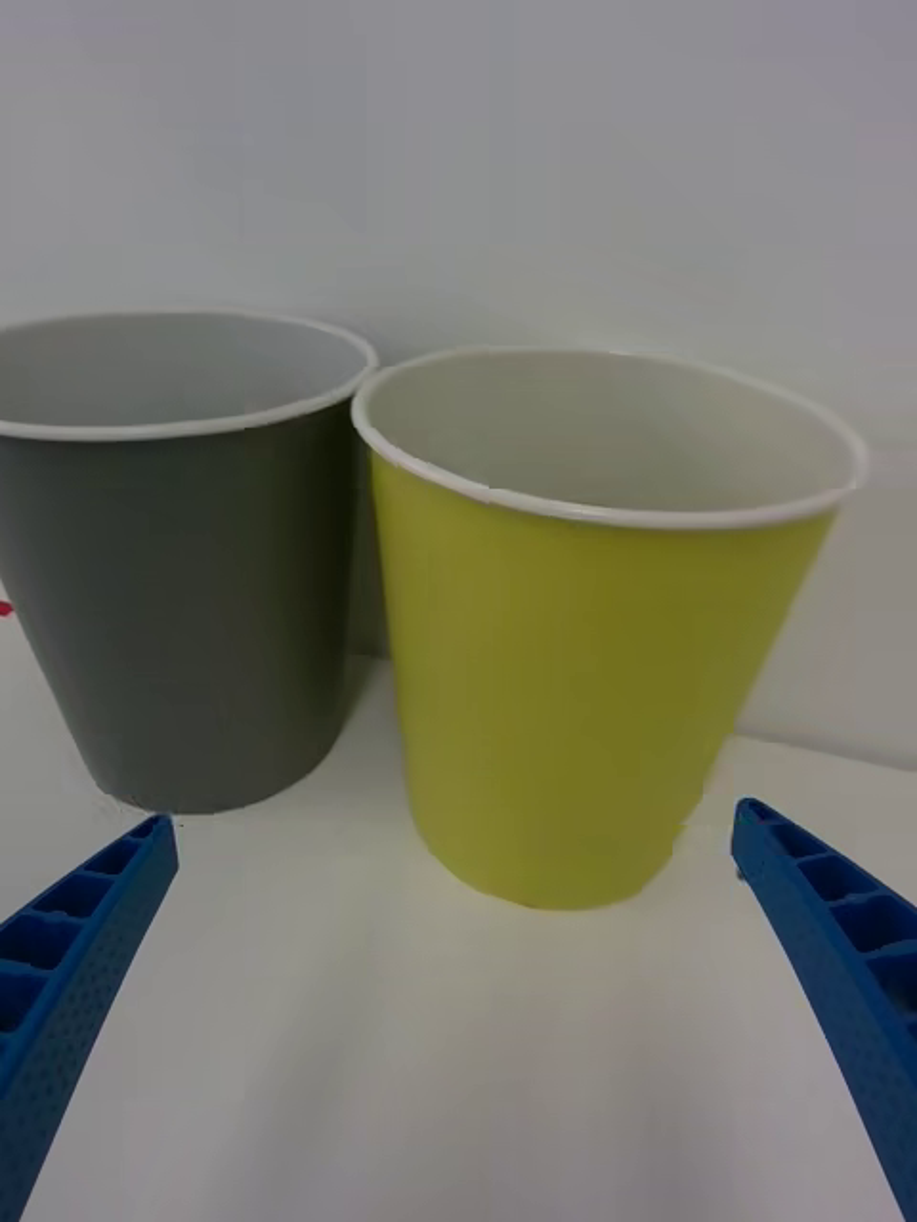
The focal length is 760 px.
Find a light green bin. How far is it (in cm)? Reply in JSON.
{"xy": [593, 669], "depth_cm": 27.2}
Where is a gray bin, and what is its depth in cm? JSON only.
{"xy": [182, 575], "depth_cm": 31.6}
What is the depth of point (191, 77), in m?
0.39
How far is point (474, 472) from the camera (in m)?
0.41
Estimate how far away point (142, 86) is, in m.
0.39
